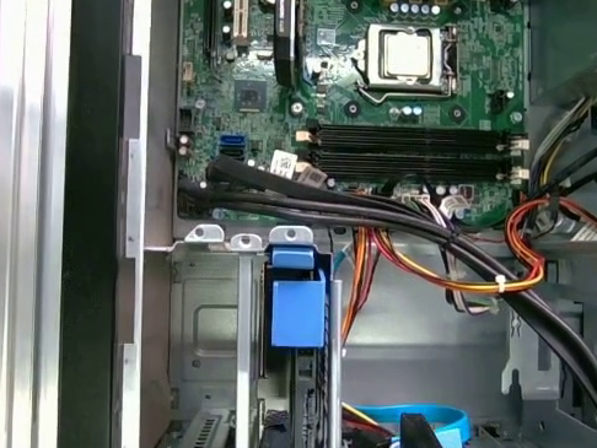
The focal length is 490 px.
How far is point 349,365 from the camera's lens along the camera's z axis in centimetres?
34.5

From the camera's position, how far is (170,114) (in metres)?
0.325

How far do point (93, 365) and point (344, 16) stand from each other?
0.932ft

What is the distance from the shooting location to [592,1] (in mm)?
284

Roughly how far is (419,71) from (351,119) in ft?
0.191

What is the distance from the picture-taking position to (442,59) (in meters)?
0.344

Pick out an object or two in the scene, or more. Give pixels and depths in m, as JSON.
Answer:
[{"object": "disk", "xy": [297, 306], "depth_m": 0.192}]

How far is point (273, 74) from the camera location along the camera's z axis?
342 mm

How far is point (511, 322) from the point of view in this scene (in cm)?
29.3

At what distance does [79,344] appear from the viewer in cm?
17.3

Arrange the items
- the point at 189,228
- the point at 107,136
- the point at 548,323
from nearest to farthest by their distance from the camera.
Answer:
1. the point at 107,136
2. the point at 548,323
3. the point at 189,228

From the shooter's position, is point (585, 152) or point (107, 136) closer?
point (107, 136)

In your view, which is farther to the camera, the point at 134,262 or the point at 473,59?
the point at 473,59

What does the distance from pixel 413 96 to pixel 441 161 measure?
0.051m

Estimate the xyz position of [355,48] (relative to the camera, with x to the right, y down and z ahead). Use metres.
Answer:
(0.041, -0.124, 0.346)

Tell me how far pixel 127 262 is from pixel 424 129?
9.13 inches

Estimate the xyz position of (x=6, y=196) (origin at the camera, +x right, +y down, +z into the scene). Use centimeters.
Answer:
(-20.6, -1.9, 35.0)

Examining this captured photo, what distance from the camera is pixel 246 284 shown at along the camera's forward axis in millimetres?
197
